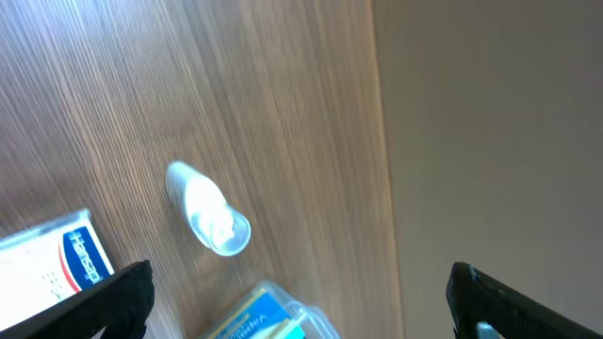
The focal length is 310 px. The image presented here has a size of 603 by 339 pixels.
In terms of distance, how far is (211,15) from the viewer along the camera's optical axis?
0.313 m

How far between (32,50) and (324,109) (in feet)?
0.979

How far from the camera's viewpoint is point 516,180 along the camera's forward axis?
1.151 ft

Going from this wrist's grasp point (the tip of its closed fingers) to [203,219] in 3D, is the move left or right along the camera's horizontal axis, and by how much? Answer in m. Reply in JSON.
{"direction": "left", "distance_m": 0.071}

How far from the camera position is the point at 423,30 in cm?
38.0

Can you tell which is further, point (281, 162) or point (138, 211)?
point (281, 162)

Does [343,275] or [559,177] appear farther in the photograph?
[343,275]

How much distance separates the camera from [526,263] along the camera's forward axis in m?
0.372

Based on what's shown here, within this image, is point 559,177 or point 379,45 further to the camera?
point 379,45

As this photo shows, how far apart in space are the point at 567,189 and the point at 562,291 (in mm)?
127

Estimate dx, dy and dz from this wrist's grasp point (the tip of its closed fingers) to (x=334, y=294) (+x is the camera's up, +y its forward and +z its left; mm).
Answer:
(-159, 380, -52)

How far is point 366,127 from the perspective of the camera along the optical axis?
45.9cm

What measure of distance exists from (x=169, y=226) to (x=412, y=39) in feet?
1.222

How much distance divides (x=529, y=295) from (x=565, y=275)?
5.6 centimetres

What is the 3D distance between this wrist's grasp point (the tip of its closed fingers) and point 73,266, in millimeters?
240

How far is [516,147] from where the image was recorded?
0.340 metres

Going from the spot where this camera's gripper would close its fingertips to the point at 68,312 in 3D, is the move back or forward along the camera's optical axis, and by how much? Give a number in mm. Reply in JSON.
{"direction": "back", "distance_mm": 32}

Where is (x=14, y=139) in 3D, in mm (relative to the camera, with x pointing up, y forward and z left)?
(24, 242, 230)

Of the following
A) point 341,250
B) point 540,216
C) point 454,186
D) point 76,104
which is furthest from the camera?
point 341,250

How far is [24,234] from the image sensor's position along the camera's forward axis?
25.1 centimetres

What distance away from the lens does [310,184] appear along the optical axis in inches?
16.39

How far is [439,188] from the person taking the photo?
1.428 ft

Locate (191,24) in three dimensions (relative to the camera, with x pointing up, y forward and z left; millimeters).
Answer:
(146, 303, 110)

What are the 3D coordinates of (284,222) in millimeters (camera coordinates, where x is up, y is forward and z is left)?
(-69, 402, 23)

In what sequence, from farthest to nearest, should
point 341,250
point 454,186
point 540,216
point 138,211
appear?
1. point 341,250
2. point 454,186
3. point 540,216
4. point 138,211

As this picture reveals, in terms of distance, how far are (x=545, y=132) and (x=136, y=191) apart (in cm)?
41.9

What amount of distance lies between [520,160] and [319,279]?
0.300 meters
